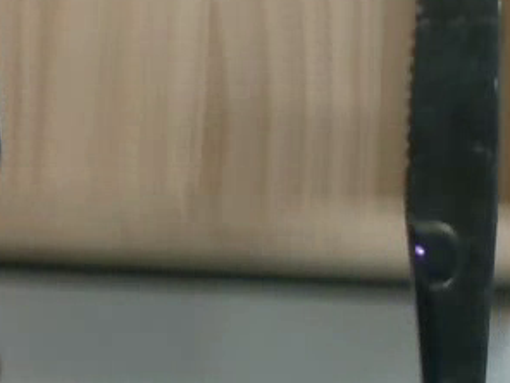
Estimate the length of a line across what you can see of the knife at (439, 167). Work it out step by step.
Actual span ≈ 1.4 cm
Edges: (407, 167), (497, 169)
Span in the image = sqrt((497 - 407)^2 + (169 - 167)^2) = 90 px
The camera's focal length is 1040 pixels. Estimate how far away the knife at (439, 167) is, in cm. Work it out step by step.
Distance = focal length * actual span / span in the image = 1040 * 1.4 / 90 = 16.2 cm
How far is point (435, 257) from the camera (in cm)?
16.6
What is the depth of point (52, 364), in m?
0.401
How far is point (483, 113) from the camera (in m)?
0.163
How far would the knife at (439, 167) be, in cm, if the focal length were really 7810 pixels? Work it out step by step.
Distance = focal length * actual span / span in the image = 7810 * 1.4 / 90 = 121.5 cm
